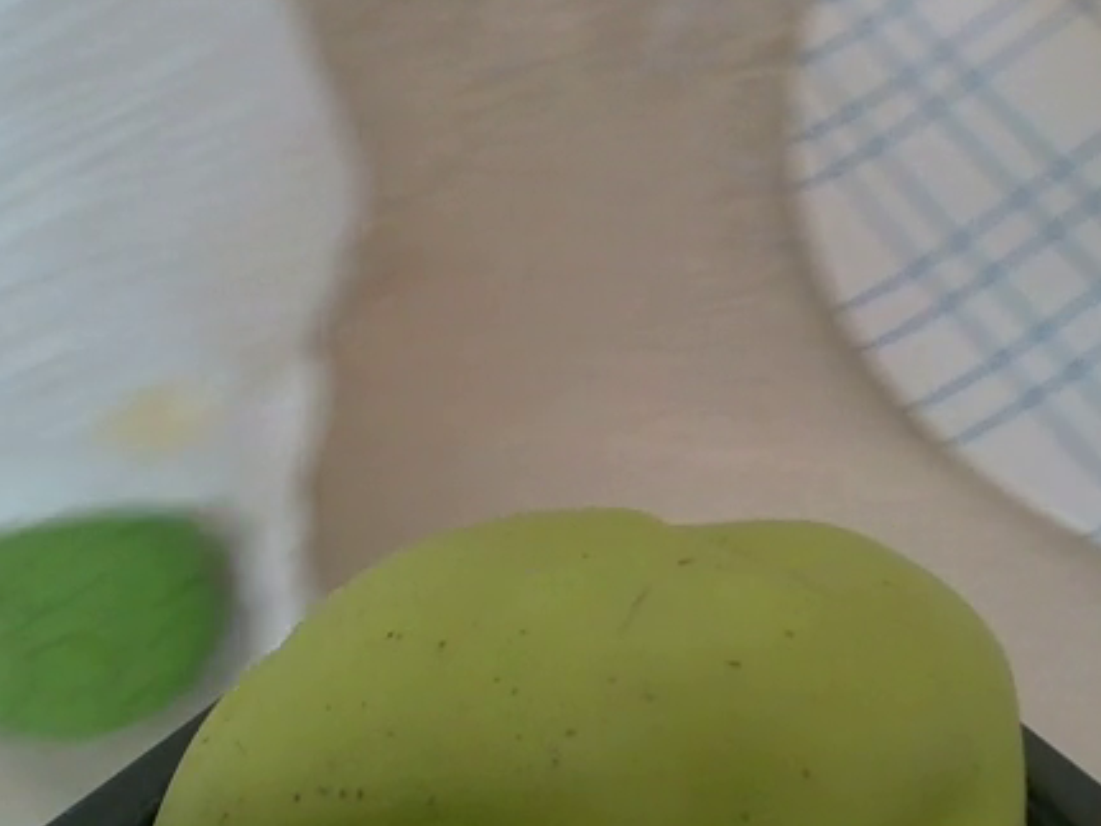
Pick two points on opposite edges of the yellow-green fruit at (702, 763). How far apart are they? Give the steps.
Real size ≈ 6.8 cm
Opposite edges: (182, 763), (1023, 763)
Apparent size = 1023 − 182 = 841 px
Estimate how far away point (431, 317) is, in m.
0.31
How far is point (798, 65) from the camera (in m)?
0.29
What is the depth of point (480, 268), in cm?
30.8
